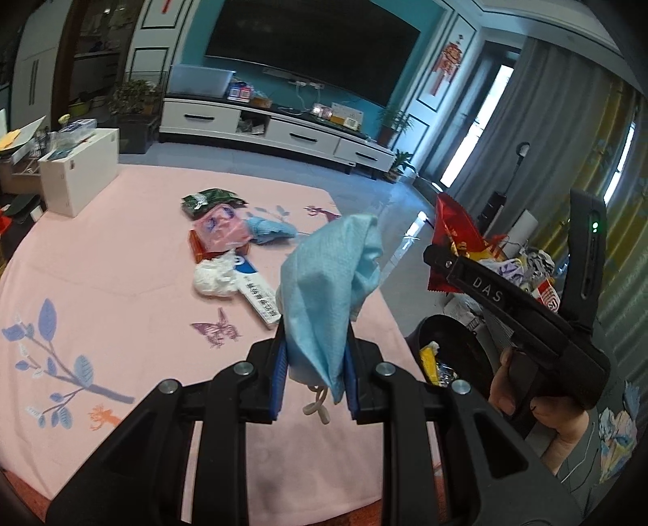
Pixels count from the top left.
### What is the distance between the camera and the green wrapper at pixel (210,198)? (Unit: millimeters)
I'd estimate 420mm.

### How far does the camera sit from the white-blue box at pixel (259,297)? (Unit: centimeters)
Around 31.7cm.

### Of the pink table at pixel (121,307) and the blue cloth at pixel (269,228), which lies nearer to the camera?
That's the pink table.

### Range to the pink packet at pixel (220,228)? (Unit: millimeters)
That's 318mm.

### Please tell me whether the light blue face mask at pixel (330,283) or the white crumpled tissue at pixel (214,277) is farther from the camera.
The white crumpled tissue is more distant.

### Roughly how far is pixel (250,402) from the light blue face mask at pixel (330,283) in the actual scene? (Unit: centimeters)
About 5.1cm apart.

